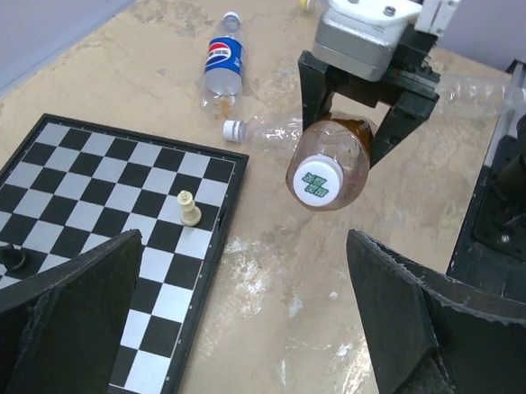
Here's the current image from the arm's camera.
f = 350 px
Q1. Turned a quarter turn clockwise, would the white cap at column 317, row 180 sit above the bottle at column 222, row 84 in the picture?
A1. no

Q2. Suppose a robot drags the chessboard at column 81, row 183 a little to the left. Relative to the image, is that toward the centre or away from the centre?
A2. away from the centre

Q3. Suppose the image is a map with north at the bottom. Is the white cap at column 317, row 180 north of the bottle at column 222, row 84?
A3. yes

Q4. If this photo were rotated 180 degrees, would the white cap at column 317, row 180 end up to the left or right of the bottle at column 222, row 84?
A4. left

